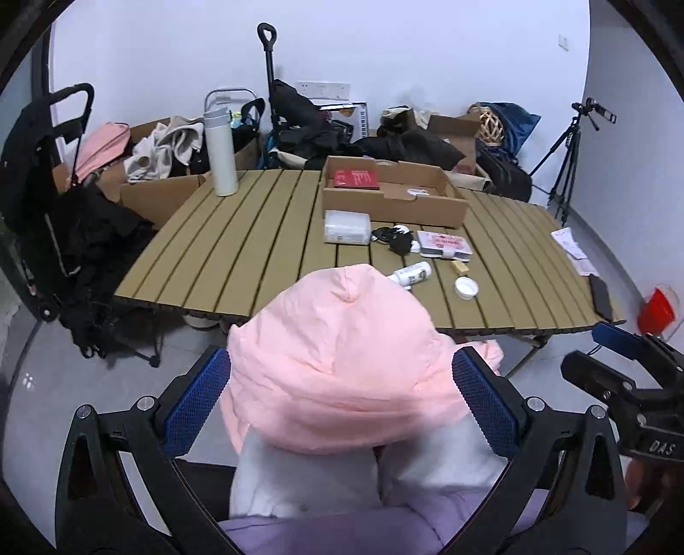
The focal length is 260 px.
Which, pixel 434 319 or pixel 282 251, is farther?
pixel 282 251

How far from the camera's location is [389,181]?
685 millimetres

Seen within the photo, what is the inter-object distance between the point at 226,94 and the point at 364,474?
1443 millimetres

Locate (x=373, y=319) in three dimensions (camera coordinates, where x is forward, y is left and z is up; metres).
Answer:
(0.253, -0.032, -0.046)

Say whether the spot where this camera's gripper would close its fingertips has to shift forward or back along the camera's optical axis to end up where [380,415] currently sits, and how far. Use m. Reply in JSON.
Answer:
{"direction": "forward", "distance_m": 0.084}

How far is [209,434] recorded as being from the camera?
61.6 centimetres

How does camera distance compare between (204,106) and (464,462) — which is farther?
(204,106)

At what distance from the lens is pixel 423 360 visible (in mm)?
241

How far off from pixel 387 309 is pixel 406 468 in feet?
0.61

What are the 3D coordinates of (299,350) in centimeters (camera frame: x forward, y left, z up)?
(26.8, 4.3, -8.3)

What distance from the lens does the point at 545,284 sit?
0.44m

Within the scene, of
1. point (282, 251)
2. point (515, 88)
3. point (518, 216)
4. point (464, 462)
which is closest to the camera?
point (464, 462)

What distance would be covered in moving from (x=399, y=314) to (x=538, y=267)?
1.486ft

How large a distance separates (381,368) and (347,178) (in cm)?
49.3

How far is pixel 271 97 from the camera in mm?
844

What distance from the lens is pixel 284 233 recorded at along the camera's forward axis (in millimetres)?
499

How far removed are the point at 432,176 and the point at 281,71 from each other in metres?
0.89

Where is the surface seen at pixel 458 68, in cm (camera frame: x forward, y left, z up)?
(85.2, -54.4, 94.0)

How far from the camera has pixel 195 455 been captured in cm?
55.4

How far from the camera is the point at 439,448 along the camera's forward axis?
0.23 meters

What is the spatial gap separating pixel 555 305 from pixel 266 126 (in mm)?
1265

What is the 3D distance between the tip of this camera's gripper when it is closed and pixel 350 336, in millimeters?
125

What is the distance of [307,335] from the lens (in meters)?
0.27

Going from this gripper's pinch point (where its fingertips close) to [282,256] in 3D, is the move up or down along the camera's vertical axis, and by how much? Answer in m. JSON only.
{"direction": "up", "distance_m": 0.062}

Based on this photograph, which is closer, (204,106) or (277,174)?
(277,174)

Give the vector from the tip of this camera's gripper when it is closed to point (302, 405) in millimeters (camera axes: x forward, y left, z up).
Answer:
(109, 38, -100)

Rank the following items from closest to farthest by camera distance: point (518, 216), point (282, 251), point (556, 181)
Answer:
point (282, 251) < point (518, 216) < point (556, 181)
